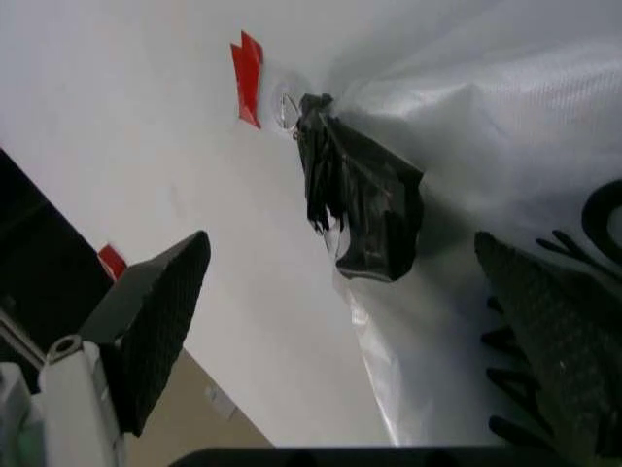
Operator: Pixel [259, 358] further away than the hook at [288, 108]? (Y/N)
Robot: Y
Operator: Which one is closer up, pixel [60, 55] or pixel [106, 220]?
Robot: pixel [60, 55]
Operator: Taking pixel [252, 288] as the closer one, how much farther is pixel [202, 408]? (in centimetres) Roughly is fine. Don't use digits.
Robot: one hundred fifty-seven centimetres
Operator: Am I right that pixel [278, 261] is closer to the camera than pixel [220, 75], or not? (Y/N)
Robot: N
